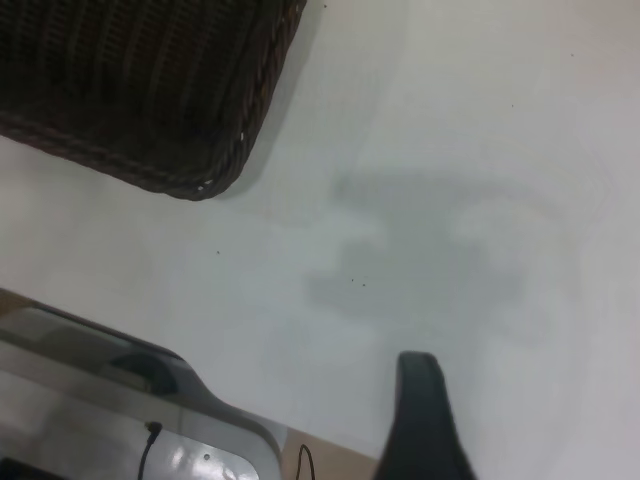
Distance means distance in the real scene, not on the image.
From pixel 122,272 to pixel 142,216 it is 47 millimeters.
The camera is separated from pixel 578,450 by 485 millimeters.
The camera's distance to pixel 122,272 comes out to 479 millimeters.
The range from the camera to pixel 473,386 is 482 millimeters.
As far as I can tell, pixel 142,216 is 476 millimeters from the camera.
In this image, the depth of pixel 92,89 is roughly 455 millimeters.
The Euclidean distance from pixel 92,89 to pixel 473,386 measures 369 millimeters.
